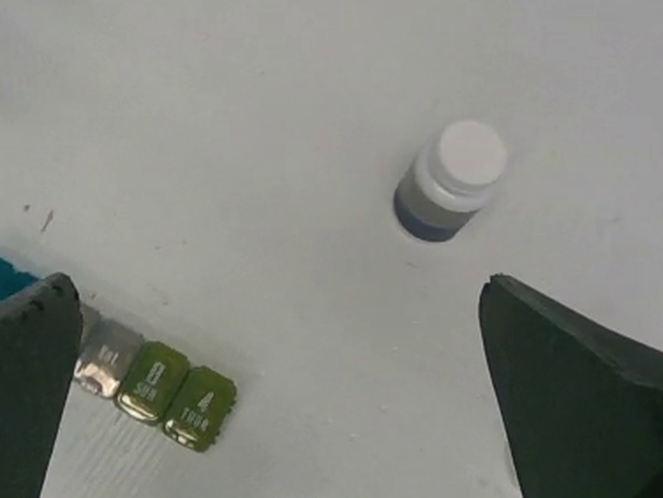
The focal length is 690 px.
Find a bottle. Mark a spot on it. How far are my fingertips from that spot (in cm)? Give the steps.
Where the fingertips would meet: pixel (281, 288), depth ≈ 14.9 cm
Bottle: pixel (448, 184), depth ≈ 37.4 cm
Ahead = object depth - fingertip depth = 37.4 - 14.9 = 22.5 cm
Right of the fingertips ≈ 8.9 cm
Down from the fingertips ≈ -3.0 cm
Distance = √(ahead² + right² + down²) = √(22.5² + 8.9² + (-3.0)²) = 24.4 cm
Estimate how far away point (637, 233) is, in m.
0.457
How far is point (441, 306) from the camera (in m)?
0.427
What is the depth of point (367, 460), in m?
0.390
